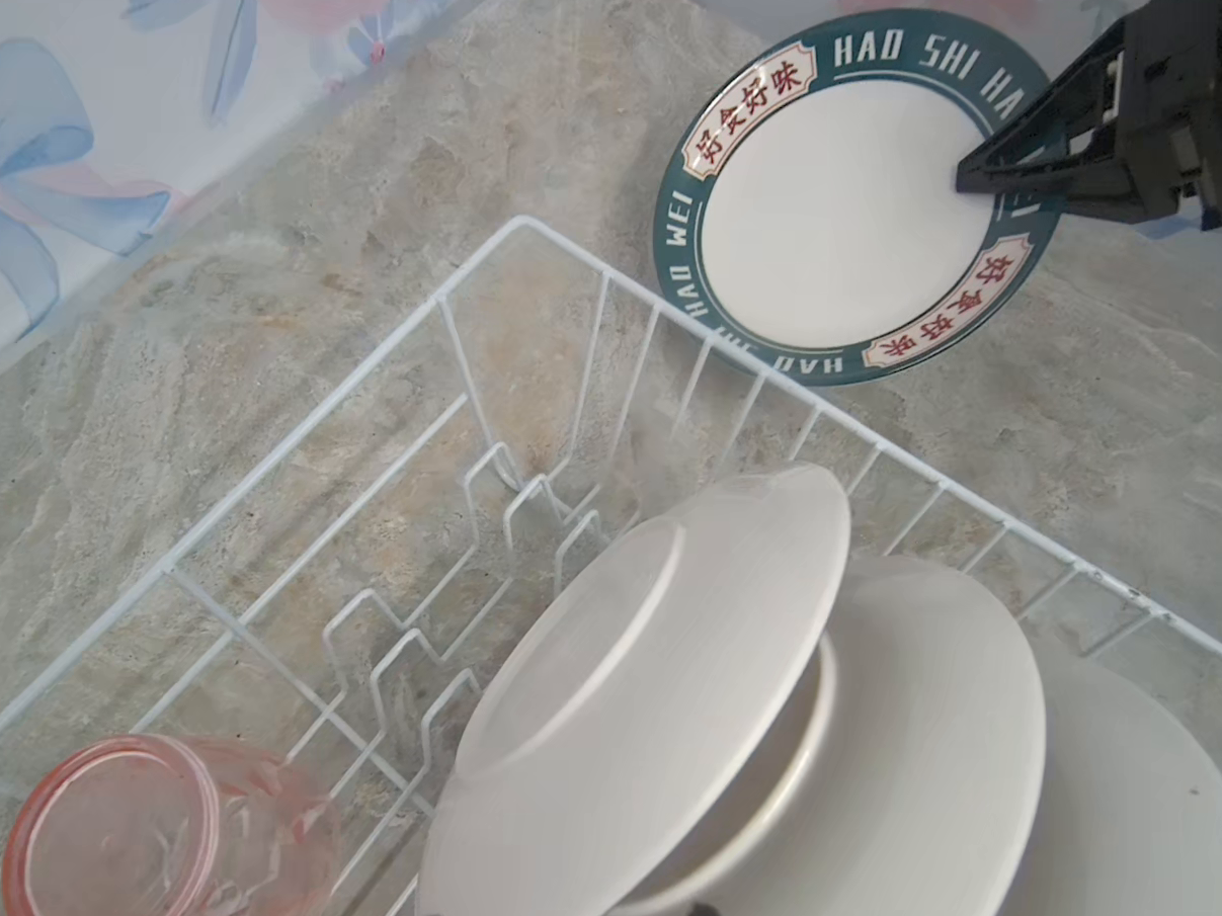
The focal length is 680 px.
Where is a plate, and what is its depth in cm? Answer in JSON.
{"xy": [827, 252], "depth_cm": 38.2}
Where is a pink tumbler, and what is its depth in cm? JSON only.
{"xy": [173, 842], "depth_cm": 20.6}
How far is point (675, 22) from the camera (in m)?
0.528
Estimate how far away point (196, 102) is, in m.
0.451
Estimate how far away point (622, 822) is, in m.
0.159
